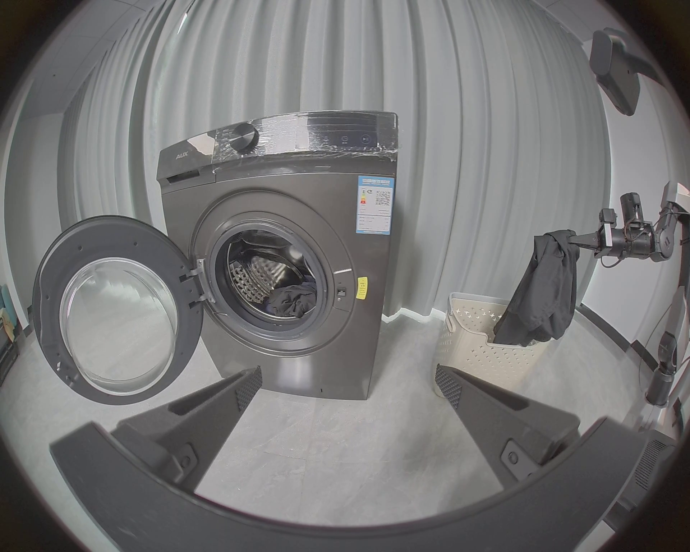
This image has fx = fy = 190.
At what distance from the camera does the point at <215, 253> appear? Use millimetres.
407
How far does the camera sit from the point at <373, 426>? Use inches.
20.5
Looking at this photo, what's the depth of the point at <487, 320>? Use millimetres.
664
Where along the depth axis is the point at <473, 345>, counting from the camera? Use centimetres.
47.4
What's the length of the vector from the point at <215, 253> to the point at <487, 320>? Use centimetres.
99.8
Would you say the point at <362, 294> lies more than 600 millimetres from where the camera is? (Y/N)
N.
